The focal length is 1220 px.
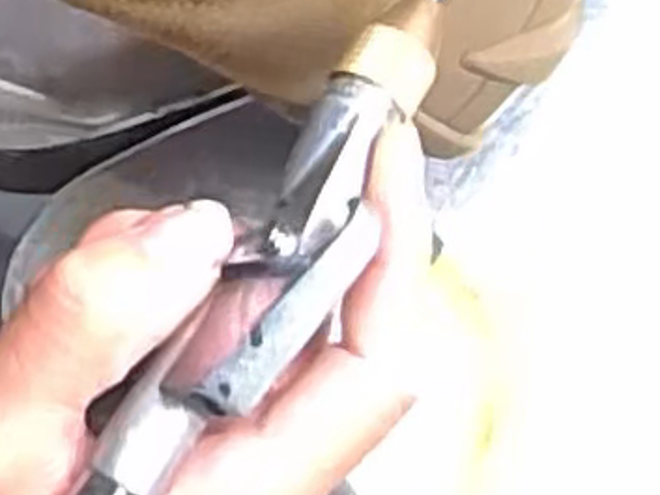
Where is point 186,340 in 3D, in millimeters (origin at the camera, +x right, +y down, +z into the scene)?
(-25, 16, 213)

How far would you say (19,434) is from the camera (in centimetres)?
20.5

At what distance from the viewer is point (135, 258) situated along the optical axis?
20.8cm

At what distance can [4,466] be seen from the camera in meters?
0.205

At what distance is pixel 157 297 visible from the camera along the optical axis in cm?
20.8

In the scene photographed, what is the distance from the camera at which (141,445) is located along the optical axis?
8.14 inches

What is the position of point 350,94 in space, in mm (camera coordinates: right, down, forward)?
(4, -28, 228)

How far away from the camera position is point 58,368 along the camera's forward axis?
202mm

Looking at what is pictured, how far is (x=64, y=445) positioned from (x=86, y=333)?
0.023 meters

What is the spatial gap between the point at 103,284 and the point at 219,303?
2.2 centimetres

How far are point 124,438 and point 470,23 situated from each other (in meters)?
0.120

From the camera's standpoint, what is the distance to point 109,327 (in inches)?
7.94

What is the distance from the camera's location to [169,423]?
20.8 cm

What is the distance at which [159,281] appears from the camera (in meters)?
0.209

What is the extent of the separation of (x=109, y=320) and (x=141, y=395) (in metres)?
0.015

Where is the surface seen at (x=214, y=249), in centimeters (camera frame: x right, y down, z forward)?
(-2.1, 0.0, 21.6)

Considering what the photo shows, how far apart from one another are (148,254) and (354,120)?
0.153 feet

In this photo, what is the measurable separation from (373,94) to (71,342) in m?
0.073
